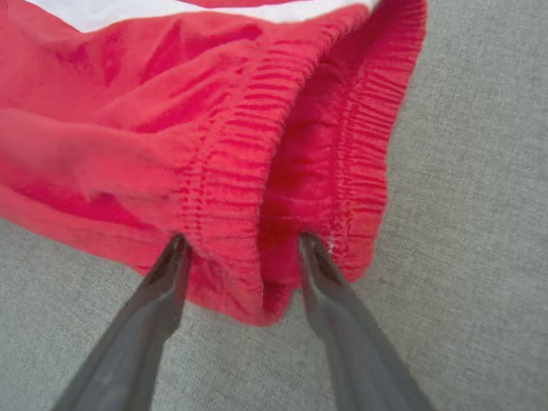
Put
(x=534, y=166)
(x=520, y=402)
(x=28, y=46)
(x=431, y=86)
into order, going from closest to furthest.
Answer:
(x=520, y=402) → (x=534, y=166) → (x=431, y=86) → (x=28, y=46)

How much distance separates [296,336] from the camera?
4.16 inches

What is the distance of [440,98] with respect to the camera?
0.13m

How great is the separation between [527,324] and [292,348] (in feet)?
0.23

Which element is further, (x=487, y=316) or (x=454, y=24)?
(x=454, y=24)

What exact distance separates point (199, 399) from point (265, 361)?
0.03m

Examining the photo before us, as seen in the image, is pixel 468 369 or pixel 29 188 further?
pixel 29 188

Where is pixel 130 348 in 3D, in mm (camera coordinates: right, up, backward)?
(-30, -30, -64)

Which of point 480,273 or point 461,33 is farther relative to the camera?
point 461,33

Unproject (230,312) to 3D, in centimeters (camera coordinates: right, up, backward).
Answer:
(-1.5, -3.7, -10.9)

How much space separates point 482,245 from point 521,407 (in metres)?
0.05

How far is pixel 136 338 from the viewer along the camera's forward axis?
66mm

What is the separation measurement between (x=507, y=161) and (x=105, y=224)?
157mm

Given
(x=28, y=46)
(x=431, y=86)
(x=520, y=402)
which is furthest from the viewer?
(x=28, y=46)

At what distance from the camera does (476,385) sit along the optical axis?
0.09 m

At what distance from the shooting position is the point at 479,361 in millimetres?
94

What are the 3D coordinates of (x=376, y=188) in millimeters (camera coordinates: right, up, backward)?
(35, 6, -112)

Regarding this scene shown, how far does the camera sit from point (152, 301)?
76 millimetres

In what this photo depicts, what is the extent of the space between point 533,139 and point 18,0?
0.31 metres

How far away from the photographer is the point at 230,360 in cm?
10.8

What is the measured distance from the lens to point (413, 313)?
0.10 meters

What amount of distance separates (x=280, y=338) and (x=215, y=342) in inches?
0.95

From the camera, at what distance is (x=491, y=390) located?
0.298ft
